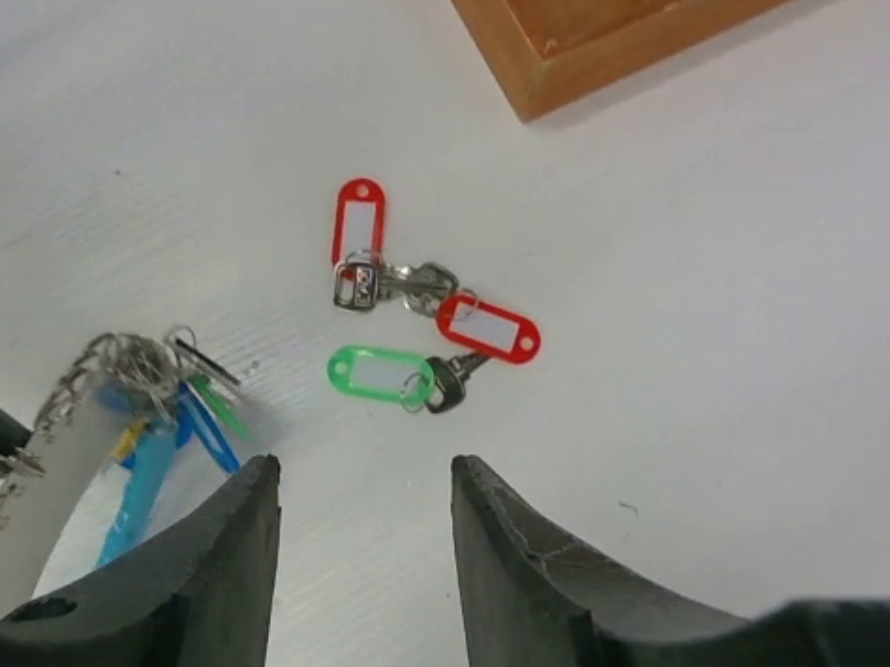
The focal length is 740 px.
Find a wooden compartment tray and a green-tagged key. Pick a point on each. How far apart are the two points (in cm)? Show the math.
Wooden compartment tray: at (569, 12), depth ≈ 35.6 cm
Green-tagged key: at (365, 372), depth ≈ 33.2 cm
Difference across the image ≈ 20.3 cm
Depth difference = 35.6 − 33.2 = 2.4 cm
Distance = √(difference across the image² + depth difference²) = √(20.3² + 2.4²) = 20.4 cm
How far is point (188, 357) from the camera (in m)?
0.334
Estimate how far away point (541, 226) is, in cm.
34.3
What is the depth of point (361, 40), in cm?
36.0
